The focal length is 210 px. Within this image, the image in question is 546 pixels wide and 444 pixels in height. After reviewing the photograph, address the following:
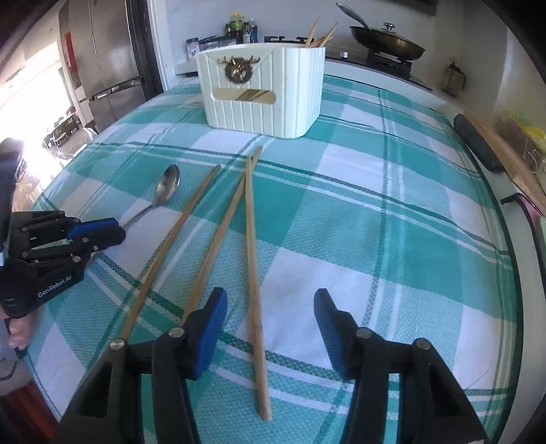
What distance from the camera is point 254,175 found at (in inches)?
8.42

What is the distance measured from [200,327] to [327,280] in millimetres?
98

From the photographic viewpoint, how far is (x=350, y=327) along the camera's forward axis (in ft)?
0.256

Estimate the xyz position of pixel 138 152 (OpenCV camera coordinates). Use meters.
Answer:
(-0.205, -0.131, 0.264)

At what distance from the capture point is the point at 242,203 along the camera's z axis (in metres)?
0.190

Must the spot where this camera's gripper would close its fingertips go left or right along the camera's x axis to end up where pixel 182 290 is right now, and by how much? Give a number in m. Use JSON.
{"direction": "left", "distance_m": 0.066}

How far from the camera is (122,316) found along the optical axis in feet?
0.420

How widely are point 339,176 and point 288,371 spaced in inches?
7.51

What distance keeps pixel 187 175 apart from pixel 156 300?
145mm

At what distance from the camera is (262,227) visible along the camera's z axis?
6.90 inches

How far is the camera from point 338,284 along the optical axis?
14.5 cm

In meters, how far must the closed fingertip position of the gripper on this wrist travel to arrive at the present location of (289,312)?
0.020

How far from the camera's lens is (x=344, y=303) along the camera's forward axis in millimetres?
136

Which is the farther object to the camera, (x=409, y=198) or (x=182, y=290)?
(x=409, y=198)

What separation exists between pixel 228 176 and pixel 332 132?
0.171 m

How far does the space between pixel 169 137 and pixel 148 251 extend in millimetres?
214

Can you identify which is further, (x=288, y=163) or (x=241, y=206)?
(x=288, y=163)

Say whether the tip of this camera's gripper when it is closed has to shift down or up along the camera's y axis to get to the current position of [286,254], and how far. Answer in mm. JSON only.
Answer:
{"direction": "up", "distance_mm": 23}

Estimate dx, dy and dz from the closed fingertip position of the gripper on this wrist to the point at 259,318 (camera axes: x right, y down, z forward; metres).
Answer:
(-0.008, 0.018, 0.002)

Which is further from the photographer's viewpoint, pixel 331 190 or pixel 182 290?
pixel 331 190

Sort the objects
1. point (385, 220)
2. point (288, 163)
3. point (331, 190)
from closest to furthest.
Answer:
point (385, 220), point (331, 190), point (288, 163)

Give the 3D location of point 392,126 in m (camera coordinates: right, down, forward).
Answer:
(0.229, -0.204, 0.301)

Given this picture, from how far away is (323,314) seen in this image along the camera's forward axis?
98 millimetres

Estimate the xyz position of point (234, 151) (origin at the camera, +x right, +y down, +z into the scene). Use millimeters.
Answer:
(-42, -104, 241)

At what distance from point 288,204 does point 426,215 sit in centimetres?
15.3

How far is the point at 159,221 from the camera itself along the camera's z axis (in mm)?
183

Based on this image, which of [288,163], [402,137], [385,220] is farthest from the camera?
[402,137]
